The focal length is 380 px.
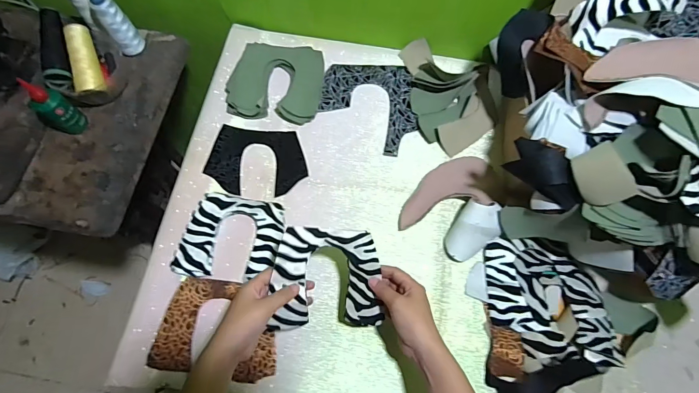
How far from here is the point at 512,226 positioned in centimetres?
54.8

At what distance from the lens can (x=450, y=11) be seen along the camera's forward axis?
23.47 inches

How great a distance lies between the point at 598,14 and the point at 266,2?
1.643 feet

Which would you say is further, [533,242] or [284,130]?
[284,130]

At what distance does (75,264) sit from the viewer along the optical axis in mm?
1262

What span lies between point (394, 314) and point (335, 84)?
1.326 feet

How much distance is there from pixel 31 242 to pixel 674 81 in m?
1.593

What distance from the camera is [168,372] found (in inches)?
20.47

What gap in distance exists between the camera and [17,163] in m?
0.598

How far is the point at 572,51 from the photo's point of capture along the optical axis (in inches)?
18.51

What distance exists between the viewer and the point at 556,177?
0.462 meters

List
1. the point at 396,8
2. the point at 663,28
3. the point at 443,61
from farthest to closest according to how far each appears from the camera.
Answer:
the point at 443,61, the point at 396,8, the point at 663,28

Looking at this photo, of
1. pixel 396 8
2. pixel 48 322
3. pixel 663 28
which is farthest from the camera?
pixel 48 322

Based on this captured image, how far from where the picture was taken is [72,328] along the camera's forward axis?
1195 millimetres

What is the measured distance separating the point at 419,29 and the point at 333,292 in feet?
1.501

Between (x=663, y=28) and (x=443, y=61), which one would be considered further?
(x=443, y=61)

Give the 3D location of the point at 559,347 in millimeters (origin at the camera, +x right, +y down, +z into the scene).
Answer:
(266, 191, 479)

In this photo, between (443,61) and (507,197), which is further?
(443,61)

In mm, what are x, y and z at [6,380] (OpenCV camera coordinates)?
(-1042, 559, 1148)

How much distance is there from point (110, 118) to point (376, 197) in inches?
18.57

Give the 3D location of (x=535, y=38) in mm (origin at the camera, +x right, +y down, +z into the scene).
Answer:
(247, -210, 503)

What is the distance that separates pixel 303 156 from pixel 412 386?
1.236 feet

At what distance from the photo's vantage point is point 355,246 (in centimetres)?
49.7
